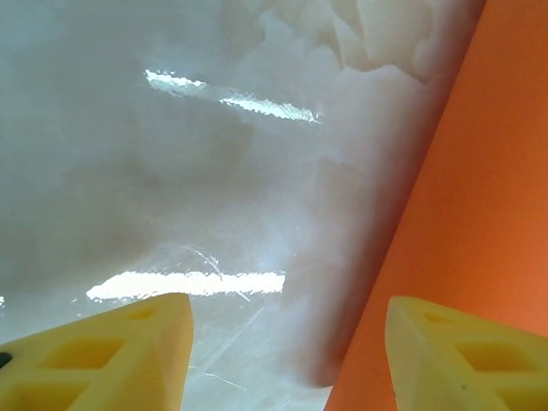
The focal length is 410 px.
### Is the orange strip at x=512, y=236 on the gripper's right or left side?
Right, judging by the image.

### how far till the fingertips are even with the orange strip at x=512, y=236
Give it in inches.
I'd say 0.9 inches.

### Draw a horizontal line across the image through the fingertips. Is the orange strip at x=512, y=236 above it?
Yes.

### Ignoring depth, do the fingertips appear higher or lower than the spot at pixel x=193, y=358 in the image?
The fingertips are higher in the image.

